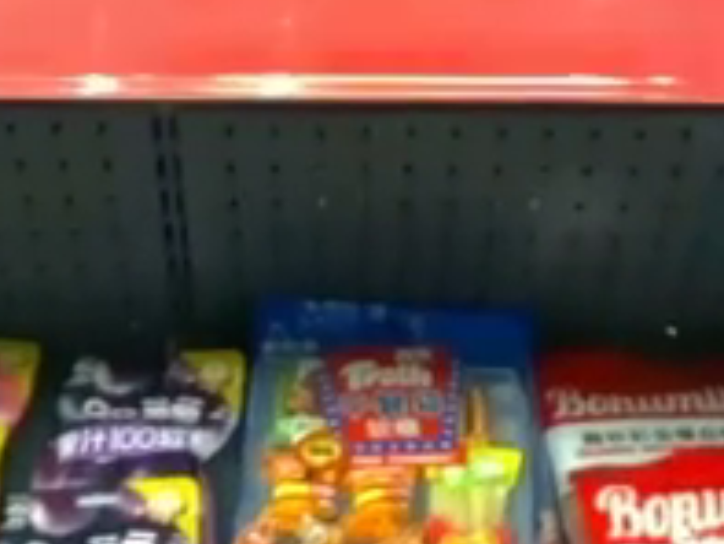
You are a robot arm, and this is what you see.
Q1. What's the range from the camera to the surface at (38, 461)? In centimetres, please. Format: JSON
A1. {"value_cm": 64.3}

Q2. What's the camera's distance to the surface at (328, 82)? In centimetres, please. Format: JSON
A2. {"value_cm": 27.0}

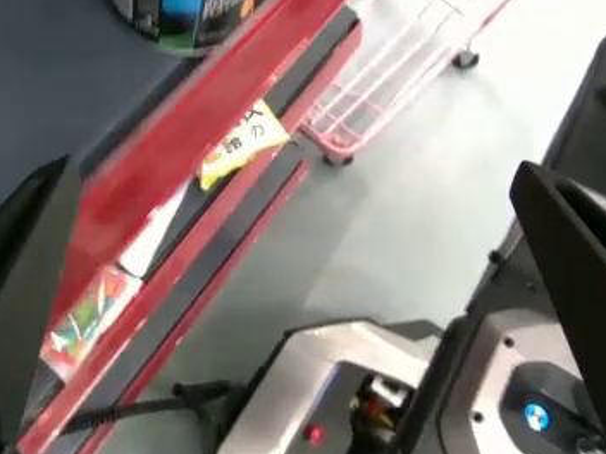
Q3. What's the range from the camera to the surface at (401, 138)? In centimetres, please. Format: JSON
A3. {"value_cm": 146.0}

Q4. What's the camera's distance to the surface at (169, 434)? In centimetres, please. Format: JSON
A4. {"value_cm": 108.1}

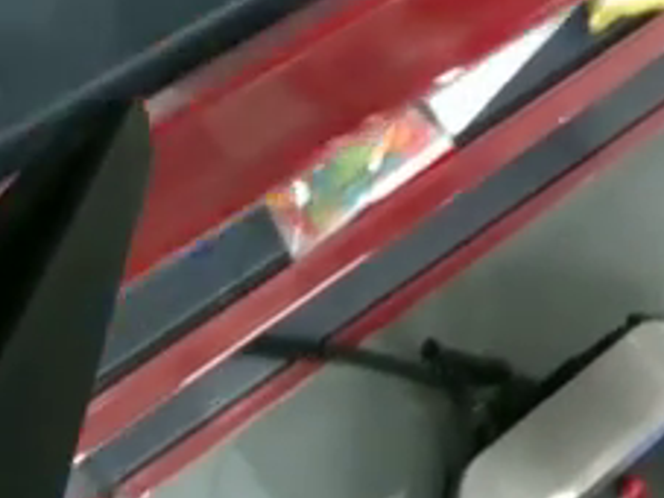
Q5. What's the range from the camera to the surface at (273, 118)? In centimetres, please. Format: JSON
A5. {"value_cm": 20.2}

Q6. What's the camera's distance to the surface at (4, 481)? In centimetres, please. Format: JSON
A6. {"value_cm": 9.0}

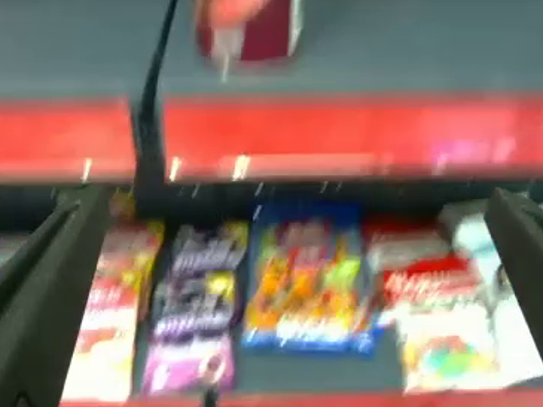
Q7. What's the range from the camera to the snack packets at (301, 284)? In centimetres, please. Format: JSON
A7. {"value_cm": 62.4}

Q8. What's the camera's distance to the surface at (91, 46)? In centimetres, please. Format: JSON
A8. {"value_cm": 31.1}

